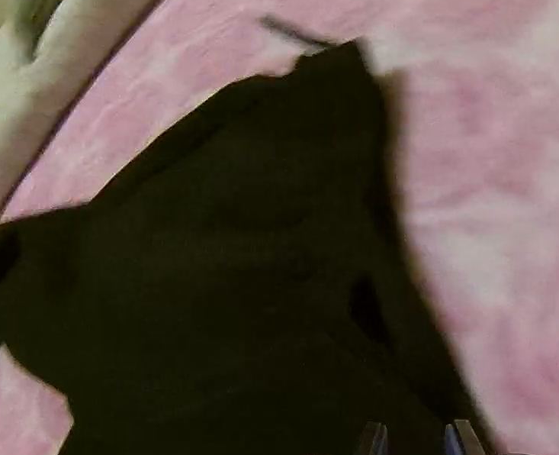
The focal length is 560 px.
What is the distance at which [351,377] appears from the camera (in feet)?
0.790

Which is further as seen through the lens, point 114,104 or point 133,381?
point 114,104

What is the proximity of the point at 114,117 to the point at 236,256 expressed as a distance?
0.367 m

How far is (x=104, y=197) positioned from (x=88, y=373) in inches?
6.83

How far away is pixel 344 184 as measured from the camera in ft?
1.030

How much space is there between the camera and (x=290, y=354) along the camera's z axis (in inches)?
10.51

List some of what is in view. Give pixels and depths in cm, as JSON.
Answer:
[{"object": "black garment", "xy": [227, 259], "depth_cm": 35.2}]

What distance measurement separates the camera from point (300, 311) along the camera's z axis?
0.292m

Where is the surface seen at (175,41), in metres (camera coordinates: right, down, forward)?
(-0.122, -0.207, 0.615)

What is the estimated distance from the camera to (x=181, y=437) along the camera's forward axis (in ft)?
0.941

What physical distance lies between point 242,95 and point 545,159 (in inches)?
9.73

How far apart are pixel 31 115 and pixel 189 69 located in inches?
12.63

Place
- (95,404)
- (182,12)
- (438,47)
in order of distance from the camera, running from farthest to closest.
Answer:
(182,12) → (95,404) → (438,47)

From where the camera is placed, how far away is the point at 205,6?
1.989 ft

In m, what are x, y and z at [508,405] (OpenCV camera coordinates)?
(0.089, 0.070, 0.206)

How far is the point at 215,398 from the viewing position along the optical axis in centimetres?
28.4

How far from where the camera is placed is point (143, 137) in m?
0.561
